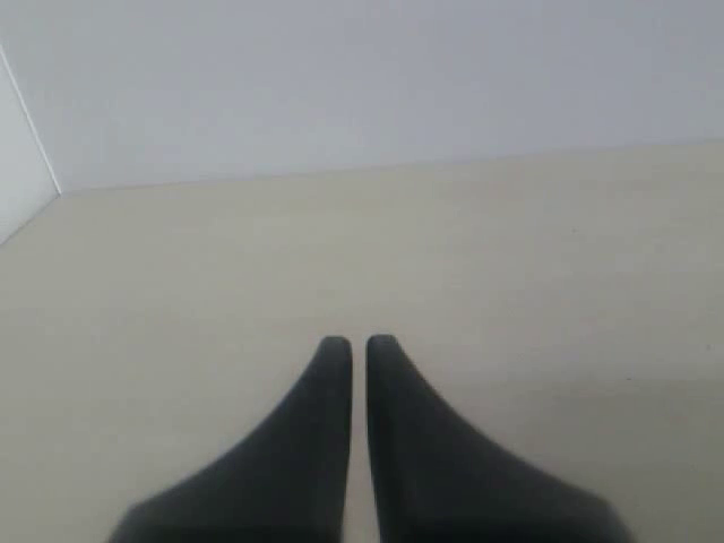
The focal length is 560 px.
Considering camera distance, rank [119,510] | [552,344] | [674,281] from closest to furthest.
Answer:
1. [119,510]
2. [552,344]
3. [674,281]

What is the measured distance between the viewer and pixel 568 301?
1.408 ft

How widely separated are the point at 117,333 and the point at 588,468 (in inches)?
14.26

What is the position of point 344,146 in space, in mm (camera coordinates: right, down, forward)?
(-19, -122, 681)

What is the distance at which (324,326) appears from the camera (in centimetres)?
43.7

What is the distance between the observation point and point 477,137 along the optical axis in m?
0.662

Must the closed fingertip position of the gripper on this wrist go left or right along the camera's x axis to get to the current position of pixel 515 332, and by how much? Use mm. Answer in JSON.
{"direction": "right", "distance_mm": 111}

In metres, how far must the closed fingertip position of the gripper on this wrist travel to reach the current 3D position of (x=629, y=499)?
0.238

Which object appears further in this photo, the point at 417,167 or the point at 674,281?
the point at 417,167

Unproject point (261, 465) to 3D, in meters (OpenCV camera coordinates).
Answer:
(-0.012, 0.026, 0.067)

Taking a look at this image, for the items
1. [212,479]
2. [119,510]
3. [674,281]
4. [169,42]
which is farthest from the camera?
[169,42]

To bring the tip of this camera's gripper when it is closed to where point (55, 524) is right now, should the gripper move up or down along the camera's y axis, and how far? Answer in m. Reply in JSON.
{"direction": "down", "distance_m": 0.123}

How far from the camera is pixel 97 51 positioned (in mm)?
636

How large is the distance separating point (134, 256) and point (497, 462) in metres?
0.561

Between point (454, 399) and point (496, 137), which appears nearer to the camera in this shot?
point (454, 399)

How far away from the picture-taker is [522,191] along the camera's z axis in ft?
1.959

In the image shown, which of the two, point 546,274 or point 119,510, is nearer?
point 119,510

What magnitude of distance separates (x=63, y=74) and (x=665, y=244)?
66.1 centimetres

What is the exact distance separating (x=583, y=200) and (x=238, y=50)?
1.326 ft

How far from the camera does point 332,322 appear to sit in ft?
1.445

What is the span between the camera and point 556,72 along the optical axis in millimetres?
613

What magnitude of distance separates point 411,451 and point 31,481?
0.358m

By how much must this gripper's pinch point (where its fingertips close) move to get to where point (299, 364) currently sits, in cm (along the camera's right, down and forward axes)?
(-4.6, 5.4, 28.3)

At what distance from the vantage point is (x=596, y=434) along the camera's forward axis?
32.4cm

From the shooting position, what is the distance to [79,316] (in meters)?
0.489

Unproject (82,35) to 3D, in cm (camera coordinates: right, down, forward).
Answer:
(-31.0, -23.5, 62.8)

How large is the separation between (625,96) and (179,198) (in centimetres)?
53.1
